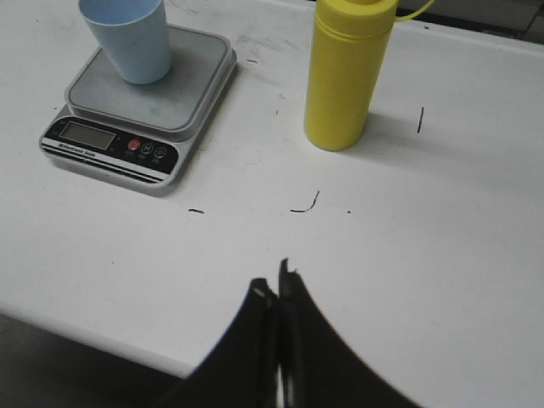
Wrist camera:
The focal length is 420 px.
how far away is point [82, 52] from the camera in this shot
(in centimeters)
52.1 centimeters
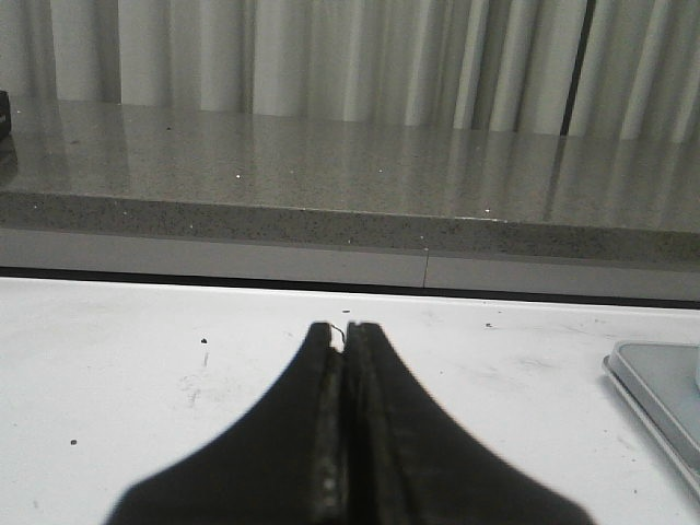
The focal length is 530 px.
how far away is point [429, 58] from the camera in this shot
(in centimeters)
110.4 centimeters
